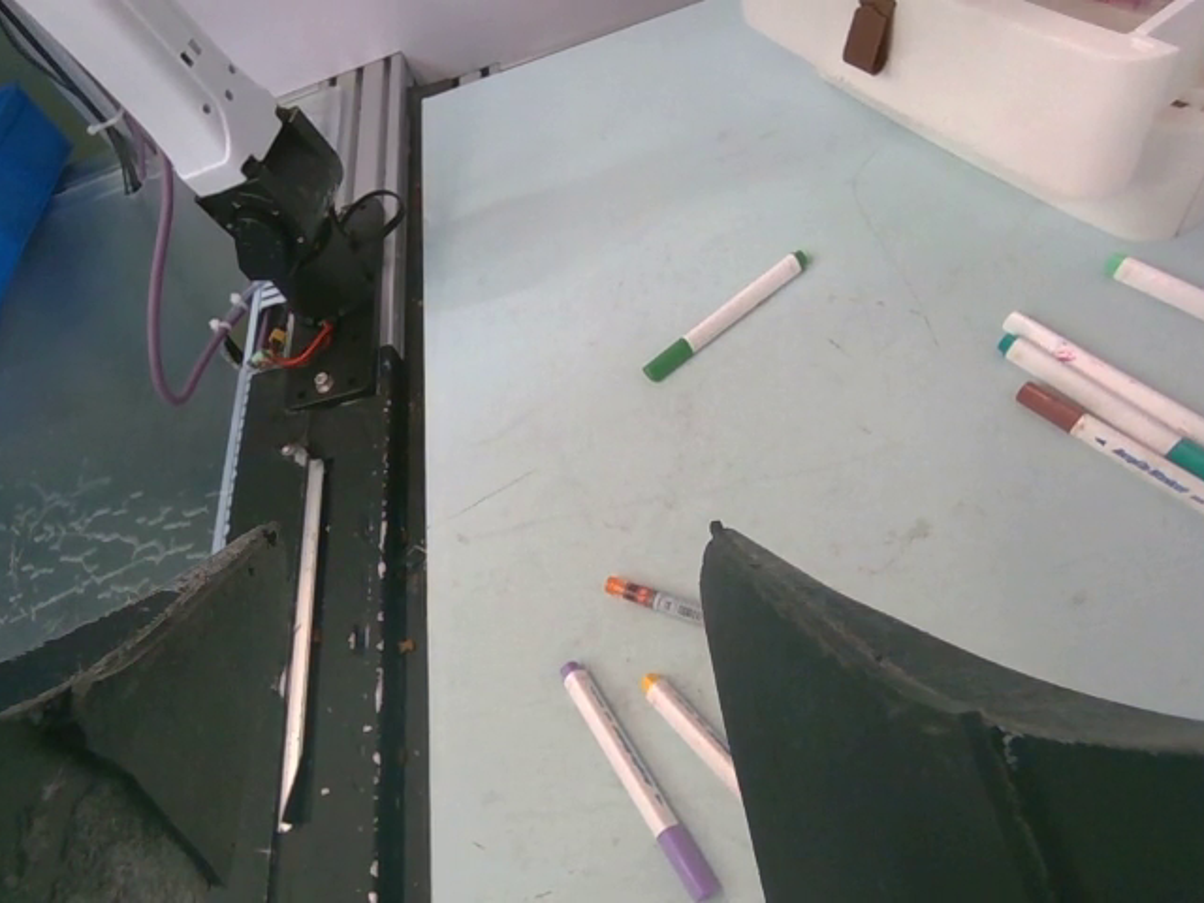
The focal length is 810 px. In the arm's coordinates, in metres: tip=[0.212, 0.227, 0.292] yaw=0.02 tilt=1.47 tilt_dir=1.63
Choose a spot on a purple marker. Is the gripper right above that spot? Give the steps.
Purple marker: pixel (674, 838)
Going straight down, the gripper lands at: (689, 800)
Error right in the picture: about -0.007 m
Error up in the picture: about -0.017 m
Picture right, in the arm's axes = (cos(yaw), sin(yaw)) = (cos(0.02), sin(0.02)) = (1.000, 0.020)
Picture up, in the arm's axes = (-sin(yaw), cos(yaw)) = (-0.020, 1.000)
Move = error right * picture right + error up * picture up = -0.007 * (1.000, 0.020) + (-0.017) * (-0.020, 1.000) = (-0.007, -0.017) m
Goal = tip + move = (0.212, 0.227) + (-0.007, -0.017) = (0.205, 0.210) m
Length of the move = sqrt((-0.007)^2 + (-0.017)^2) = 0.018 m
Lined up (within 0.02 m)? 0.018 < 0.02, so yes
